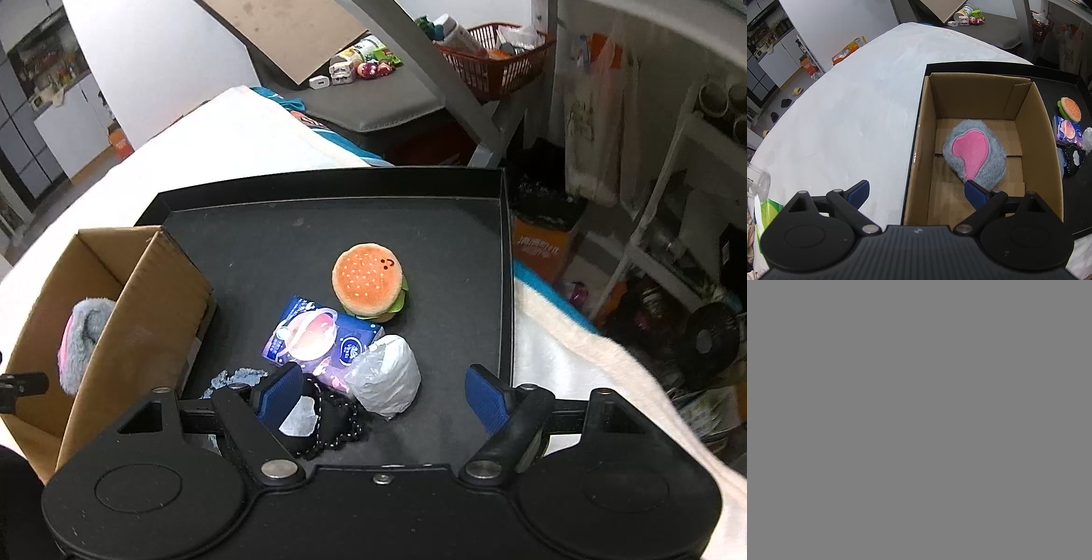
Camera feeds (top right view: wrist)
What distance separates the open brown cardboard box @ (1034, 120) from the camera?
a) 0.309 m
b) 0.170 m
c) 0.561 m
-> b
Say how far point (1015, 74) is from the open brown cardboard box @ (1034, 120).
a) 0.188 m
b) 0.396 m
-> a
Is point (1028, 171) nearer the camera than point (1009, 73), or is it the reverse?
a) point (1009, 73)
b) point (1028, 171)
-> b
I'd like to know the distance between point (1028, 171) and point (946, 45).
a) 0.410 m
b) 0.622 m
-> a
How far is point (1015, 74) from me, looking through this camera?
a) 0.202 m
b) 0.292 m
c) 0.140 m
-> b
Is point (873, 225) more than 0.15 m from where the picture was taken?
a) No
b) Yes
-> a
